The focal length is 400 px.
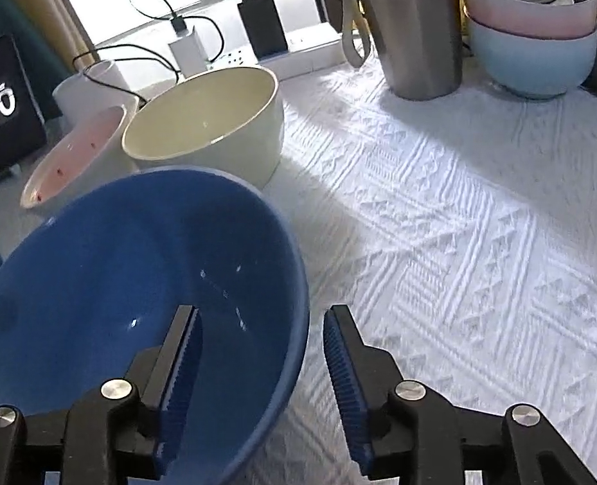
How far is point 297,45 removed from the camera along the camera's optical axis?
385 mm

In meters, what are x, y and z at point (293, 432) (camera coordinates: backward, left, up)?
(-0.169, 0.001, -0.088)

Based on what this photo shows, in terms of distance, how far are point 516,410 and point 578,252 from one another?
15.7 cm

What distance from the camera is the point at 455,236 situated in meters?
0.216

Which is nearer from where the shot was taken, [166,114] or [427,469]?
[427,469]

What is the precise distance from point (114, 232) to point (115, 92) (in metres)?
0.293

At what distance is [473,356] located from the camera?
17.0cm

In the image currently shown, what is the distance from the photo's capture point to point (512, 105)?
27.5 cm

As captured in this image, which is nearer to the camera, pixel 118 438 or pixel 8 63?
pixel 118 438

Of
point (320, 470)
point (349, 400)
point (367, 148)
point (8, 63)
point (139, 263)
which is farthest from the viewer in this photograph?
point (8, 63)

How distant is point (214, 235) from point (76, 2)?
2.128 meters

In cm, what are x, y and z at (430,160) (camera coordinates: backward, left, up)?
(-26.2, -9.3, 5.6)

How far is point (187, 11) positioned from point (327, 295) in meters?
1.991

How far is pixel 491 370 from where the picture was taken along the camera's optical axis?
0.533ft

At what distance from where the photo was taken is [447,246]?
0.214 metres

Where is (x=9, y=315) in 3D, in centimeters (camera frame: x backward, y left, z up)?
(-15.9, 14.5, -4.1)

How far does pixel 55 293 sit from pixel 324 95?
28.4 cm

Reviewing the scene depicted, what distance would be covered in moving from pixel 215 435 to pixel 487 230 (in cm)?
18.1

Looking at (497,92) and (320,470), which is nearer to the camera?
(320,470)

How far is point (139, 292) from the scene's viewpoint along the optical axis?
0.659ft

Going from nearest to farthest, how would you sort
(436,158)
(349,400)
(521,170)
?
(349,400) → (521,170) → (436,158)

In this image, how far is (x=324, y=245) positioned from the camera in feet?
0.778

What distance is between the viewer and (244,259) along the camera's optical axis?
172mm
